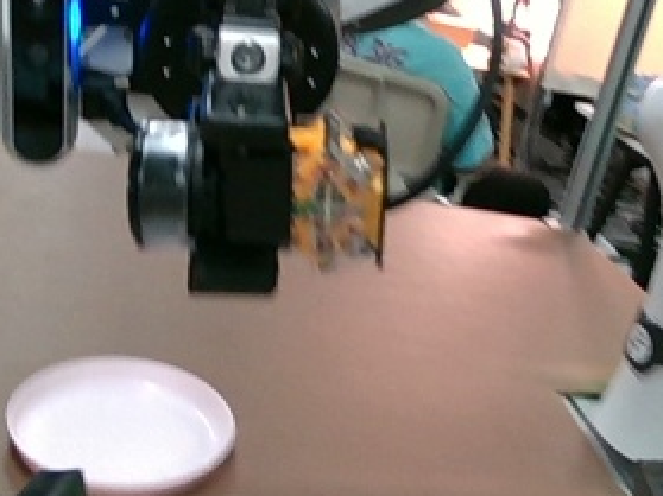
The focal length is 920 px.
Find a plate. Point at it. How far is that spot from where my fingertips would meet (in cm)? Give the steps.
Where the fingertips would meet: pixel (365, 481), depth ≈ 16.4 cm
Plate: pixel (134, 421), depth ≈ 81.8 cm
Forward = object depth - fingertip depth = 81.8 - 16.4 = 65.4 cm
Right of the fingertips ≈ -24.7 cm
Down from the fingertips ≈ 19.5 cm
Straight-line distance = √(forward² + right² + down²) = √(65.4² + (-24.7)² + 19.5²) = 72.6 cm
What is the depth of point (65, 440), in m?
0.771
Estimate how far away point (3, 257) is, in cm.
107.7
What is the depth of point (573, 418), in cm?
103.9
